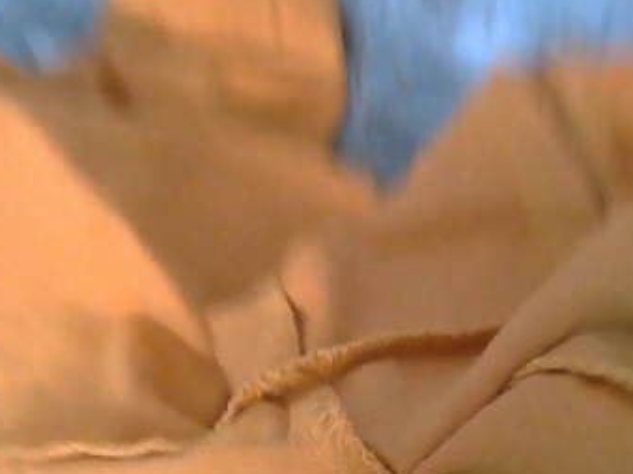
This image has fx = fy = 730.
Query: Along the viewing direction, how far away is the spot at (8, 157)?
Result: approx. 18.9 cm
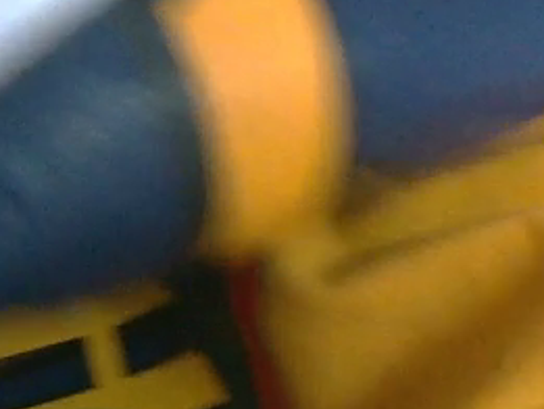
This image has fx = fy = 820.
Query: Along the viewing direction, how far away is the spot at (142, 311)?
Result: approx. 8.2 cm
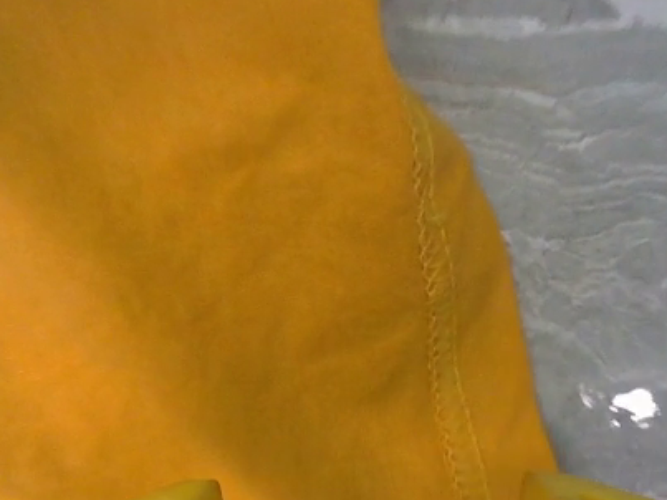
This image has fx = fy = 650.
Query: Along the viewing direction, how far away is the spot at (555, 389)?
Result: approx. 12.4 cm
